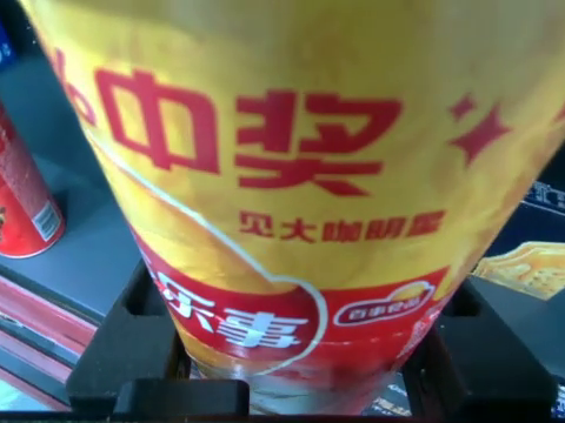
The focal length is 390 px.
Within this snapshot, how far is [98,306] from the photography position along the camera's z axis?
0.331 m

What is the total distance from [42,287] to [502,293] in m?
0.414

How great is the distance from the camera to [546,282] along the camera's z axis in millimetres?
343

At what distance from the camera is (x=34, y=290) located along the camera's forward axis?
33.4 centimetres

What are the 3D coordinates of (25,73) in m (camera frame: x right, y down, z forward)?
(-0.381, -0.205, 0.546)

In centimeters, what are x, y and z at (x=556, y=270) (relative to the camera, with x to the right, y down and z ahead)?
(22.8, 5.0, 33.1)

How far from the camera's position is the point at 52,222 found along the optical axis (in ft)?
1.127

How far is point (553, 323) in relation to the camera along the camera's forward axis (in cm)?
34.1

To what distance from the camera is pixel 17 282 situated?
34.0cm

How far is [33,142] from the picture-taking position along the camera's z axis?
17.81 inches

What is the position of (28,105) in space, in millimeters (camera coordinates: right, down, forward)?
(-344, -145, 500)

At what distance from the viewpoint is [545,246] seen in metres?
0.318

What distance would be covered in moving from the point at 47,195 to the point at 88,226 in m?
0.060

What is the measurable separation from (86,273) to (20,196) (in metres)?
0.091

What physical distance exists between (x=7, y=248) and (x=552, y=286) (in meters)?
0.481

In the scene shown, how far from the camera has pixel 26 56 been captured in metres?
0.555
